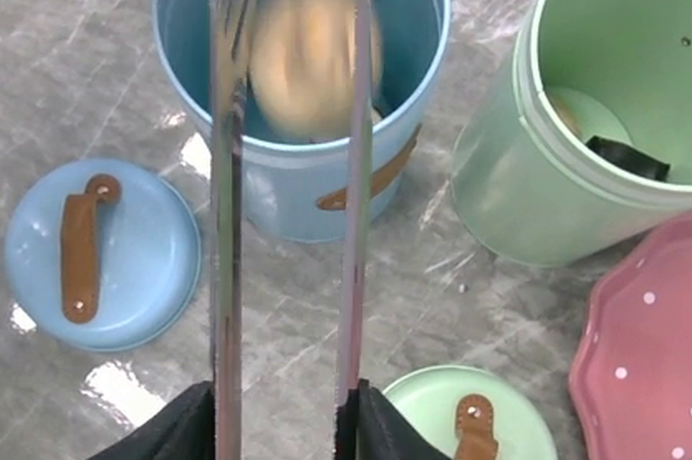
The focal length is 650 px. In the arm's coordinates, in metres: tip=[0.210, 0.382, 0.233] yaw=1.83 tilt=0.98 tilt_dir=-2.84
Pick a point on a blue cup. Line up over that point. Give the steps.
Blue cup: pixel (295, 181)
Going straight down, the gripper lands at: (326, 389)
Offset right in the image ≈ -0.005 m
Offset up in the image ≈ 0.081 m
Image right, in the arm's axes = (cos(yaw), sin(yaw)) = (cos(1.83), sin(1.83)) = (-0.256, 0.967)
Image up, in the arm's axes = (-sin(yaw), cos(yaw)) = (-0.967, -0.256)
Move = offset right * image right + offset up * image up = -0.005 * (-0.256, 0.967) + 0.081 * (-0.967, -0.256) = (-0.077, -0.026) m
Target = tip + move = (0.210, 0.382) + (-0.077, -0.026) = (0.133, 0.356) m
Length of the move = sqrt((-0.077)^2 + (-0.026)^2) = 0.081 m
Lined up already (within 0.02 m)? 0.081 >= 0.02, so no
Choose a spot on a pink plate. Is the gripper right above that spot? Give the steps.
Pink plate: pixel (669, 310)
Going straight down, the gripper lands at: (326, 389)
Offset right in the image ≈ 0.188 m
Offset up in the image ≈ 0.042 m
Image right, in the arm's axes = (cos(yaw), sin(yaw)) = (cos(1.83), sin(1.83)) = (-0.256, 0.967)
Image up, in the arm's axes = (-sin(yaw), cos(yaw)) = (-0.967, -0.256)
Move = offset right * image right + offset up * image up = 0.188 * (-0.256, 0.967) + 0.042 * (-0.967, -0.256) = (-0.089, 0.171) m
Target = tip + move = (0.210, 0.382) + (-0.089, 0.171) = (0.121, 0.553) m
Length of the move = sqrt((-0.089)^2 + 0.171^2) = 0.193 m
Lined up (within 0.02 m)? 0.193 >= 0.02, so no
